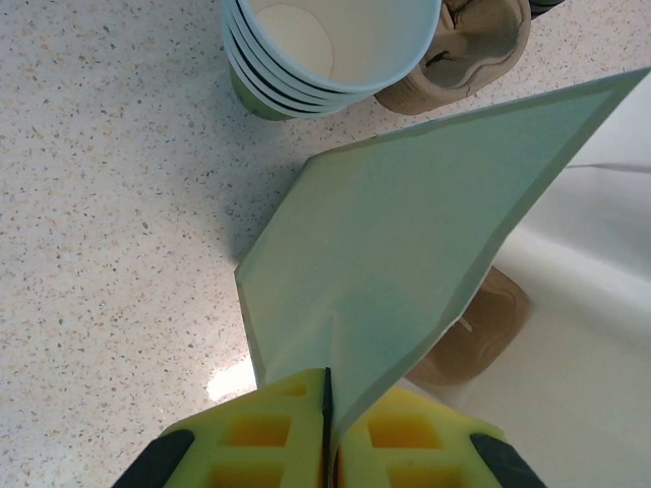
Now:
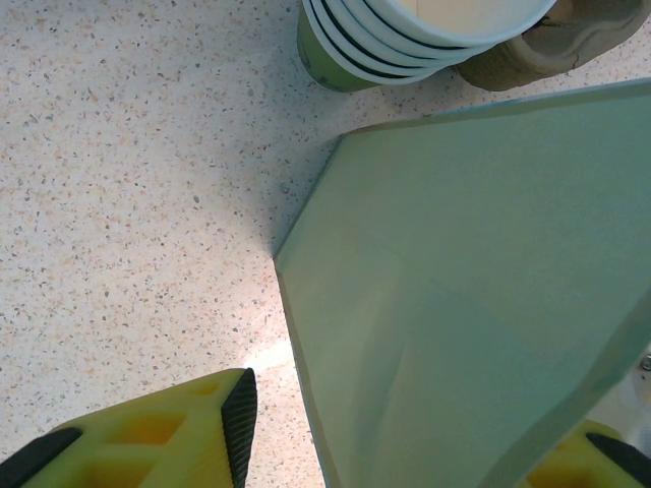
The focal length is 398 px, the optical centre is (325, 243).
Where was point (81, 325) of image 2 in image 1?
[36, 354]
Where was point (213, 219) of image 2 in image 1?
[162, 242]
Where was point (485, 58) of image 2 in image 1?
[395, 89]
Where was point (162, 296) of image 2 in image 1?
[116, 319]
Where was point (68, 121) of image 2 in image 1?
[14, 158]
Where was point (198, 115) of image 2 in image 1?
[143, 147]
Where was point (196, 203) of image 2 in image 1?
[146, 229]
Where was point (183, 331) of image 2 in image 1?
[140, 352]
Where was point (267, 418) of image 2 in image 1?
hidden
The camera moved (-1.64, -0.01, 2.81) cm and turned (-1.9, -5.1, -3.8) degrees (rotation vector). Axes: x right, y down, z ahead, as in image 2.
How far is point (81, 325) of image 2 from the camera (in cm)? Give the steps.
Same point in image 1: (36, 354)
Lens distortion: small
Without the rotation = (36, 354) rotated by (1.9, 5.1, 3.8) degrees = (83, 317)
Parallax in y = 317 - 325 = -8 px, too small to triangulate
Depth: about 28.7 cm
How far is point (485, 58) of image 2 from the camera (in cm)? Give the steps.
Same point in image 1: (395, 89)
Lens distortion: small
Without the rotation = (395, 89) rotated by (1.9, 5.1, 3.8) degrees = (444, 77)
Parallax in x = 444 - 485 = -41 px
Pixels from centre = 444 - 325 = 119 px
Depth = (focal length * move right - pixels from centre * move ahead) / parallax = (398 * (-1.64) - 119 * 2.81) / (-41) = (-652.72 - 334.39) / (-41) = -987.11 / (-41) = 24.1 cm
